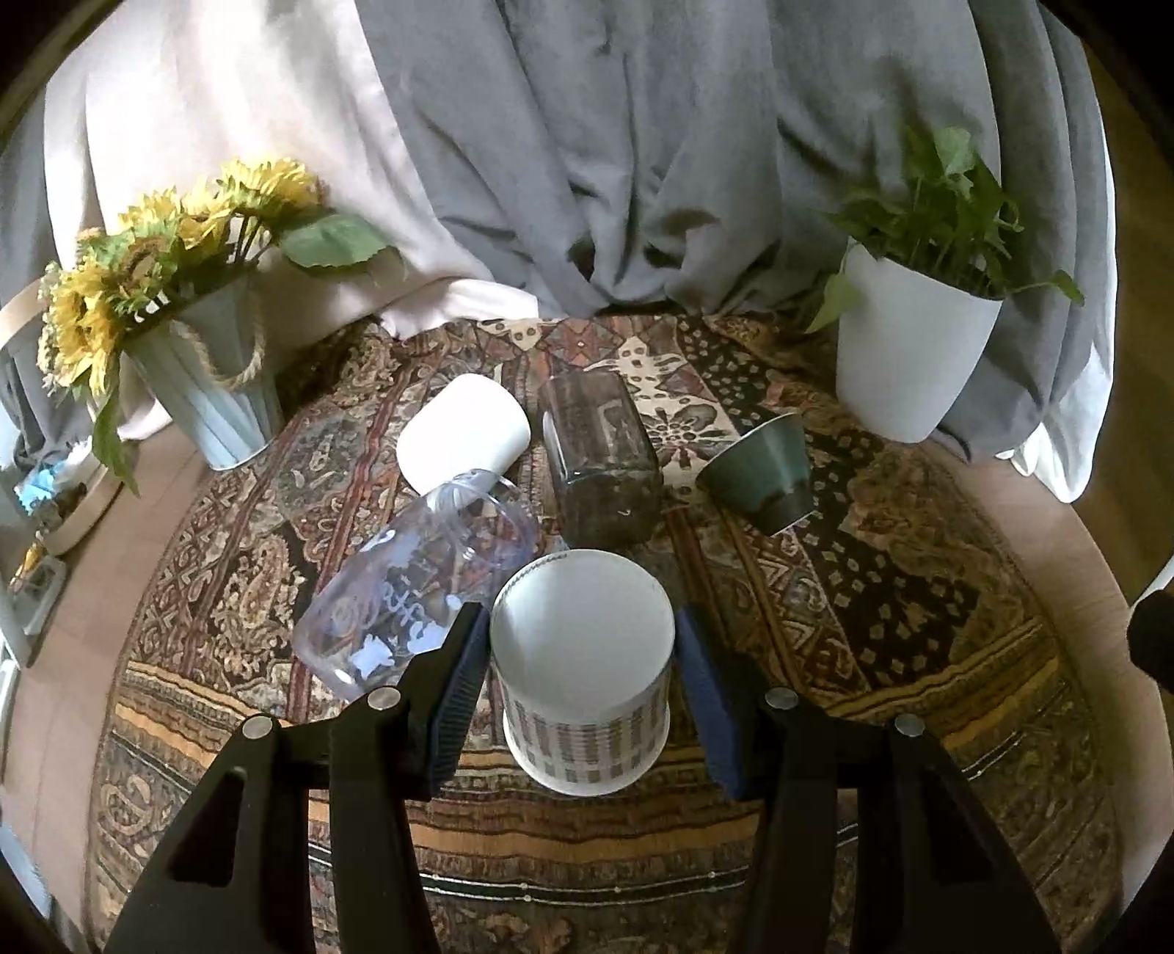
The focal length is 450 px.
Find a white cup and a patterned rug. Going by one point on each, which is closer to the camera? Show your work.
White cup: pixel (475, 425), depth ≈ 26.1 cm
Patterned rug: pixel (890, 604), depth ≈ 21.4 cm
Comparison: 21.4 < 26.1
Closer: patterned rug
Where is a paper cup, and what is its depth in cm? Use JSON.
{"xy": [580, 630], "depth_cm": 11.5}
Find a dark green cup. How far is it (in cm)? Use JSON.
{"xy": [760, 478], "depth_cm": 23.3}
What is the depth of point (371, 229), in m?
0.310
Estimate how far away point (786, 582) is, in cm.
23.3
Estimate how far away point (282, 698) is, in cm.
18.7
